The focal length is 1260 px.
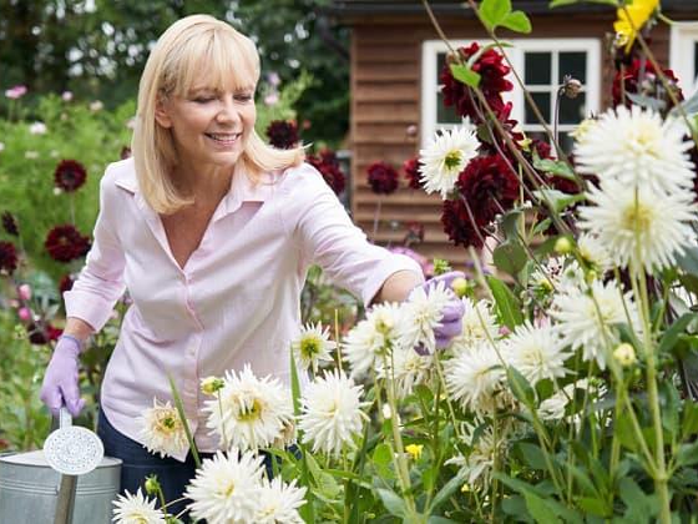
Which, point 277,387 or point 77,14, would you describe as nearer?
point 277,387

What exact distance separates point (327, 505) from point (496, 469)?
0.88 ft

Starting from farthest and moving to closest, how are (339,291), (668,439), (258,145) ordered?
(339,291) → (258,145) → (668,439)

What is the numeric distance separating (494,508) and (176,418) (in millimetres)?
488

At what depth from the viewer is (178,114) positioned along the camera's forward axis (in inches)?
81.5

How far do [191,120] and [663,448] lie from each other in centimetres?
106

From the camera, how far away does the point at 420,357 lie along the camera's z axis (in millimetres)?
1418

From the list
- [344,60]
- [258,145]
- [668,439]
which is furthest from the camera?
[344,60]

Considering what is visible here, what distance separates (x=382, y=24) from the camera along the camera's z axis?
8.23 metres

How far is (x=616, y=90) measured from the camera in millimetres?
1258

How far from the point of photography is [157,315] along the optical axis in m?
2.19

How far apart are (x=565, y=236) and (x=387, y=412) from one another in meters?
0.28

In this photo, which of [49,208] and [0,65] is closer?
[49,208]

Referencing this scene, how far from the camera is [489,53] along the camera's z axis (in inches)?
54.0

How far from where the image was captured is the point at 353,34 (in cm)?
829

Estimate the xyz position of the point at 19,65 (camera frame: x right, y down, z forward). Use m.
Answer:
(-3.84, -2.29, 14.62)

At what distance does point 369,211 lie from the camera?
843cm

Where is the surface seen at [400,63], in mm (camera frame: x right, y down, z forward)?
(341, -1310, 8310)

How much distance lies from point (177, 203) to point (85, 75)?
1299 cm

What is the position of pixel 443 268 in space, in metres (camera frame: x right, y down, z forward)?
(0.13, 0.01, 1.72)

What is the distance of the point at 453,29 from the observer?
8221 millimetres

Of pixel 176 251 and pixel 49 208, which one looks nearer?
pixel 176 251

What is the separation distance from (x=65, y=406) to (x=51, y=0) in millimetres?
13002
